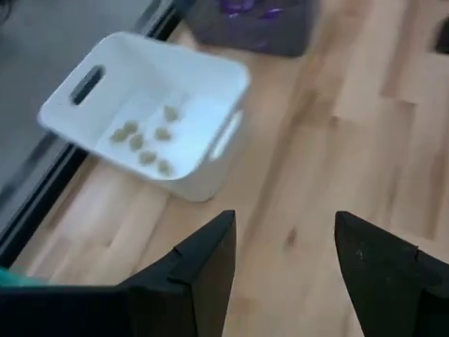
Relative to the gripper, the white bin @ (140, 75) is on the left.
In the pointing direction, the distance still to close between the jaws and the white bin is 30.9 cm.
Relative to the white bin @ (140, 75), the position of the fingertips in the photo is lower.
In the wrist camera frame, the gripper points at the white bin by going up.
